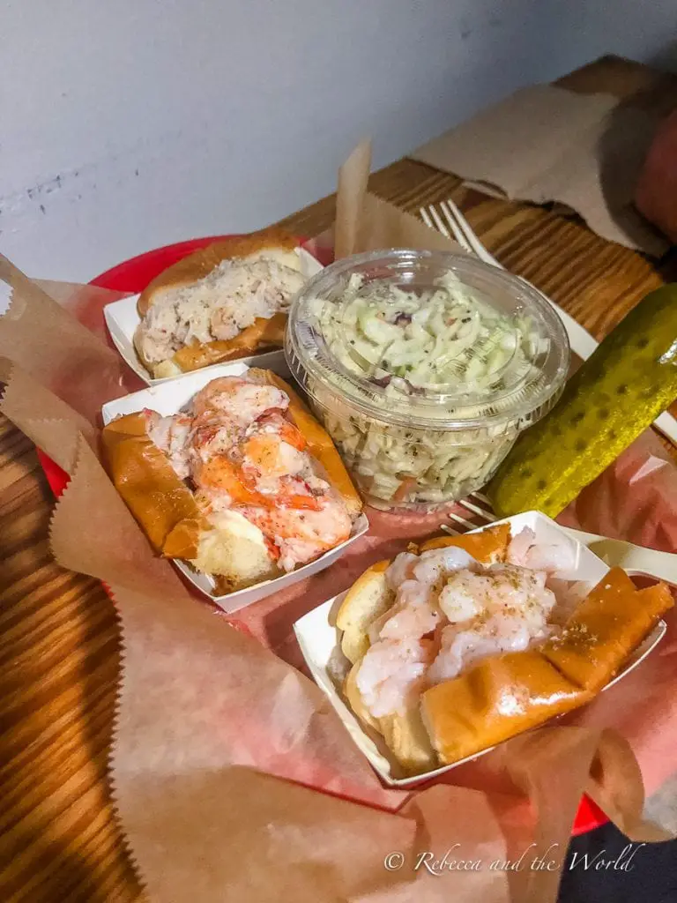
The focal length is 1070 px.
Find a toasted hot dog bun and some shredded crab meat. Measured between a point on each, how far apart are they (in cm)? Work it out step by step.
Toasted hot dog bun: at (502, 676), depth: about 24.7 cm
Shredded crab meat: at (217, 306), depth: about 34.0 cm
Offset in the image plane: about 12.5 cm
Depth offset = 34.0 - 24.7 = 9.3 cm
Distance = sqrt(offset in the image plane^2 + depth offset^2) = sqrt(12.5^2 + 9.3^2) = 15.6 cm
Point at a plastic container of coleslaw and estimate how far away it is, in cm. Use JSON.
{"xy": [423, 369], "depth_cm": 29.6}
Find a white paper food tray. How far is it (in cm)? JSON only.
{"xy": [330, 646], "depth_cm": 27.1}
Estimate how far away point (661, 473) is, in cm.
32.1
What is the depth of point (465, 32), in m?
0.496
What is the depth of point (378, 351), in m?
0.300
